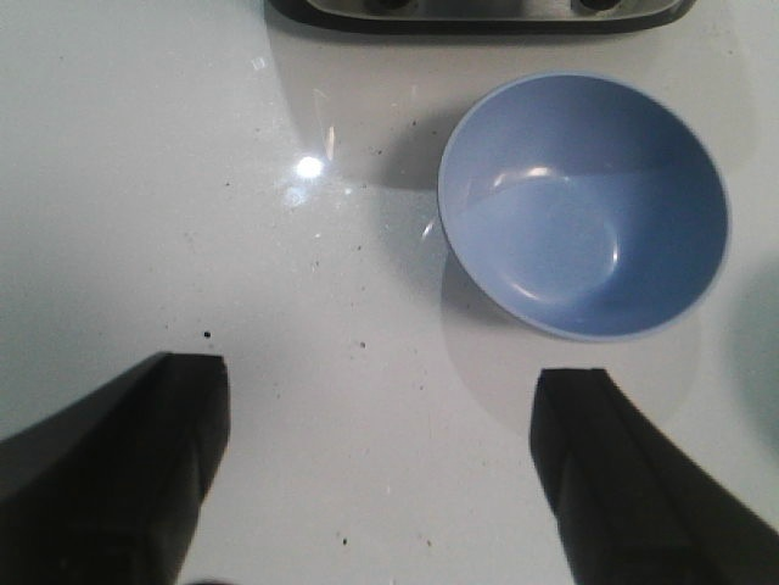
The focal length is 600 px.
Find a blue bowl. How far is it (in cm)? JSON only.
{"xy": [582, 204], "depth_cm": 33.2}
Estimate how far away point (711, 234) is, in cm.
27.7
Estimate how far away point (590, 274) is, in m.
0.320
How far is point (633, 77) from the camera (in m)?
0.371
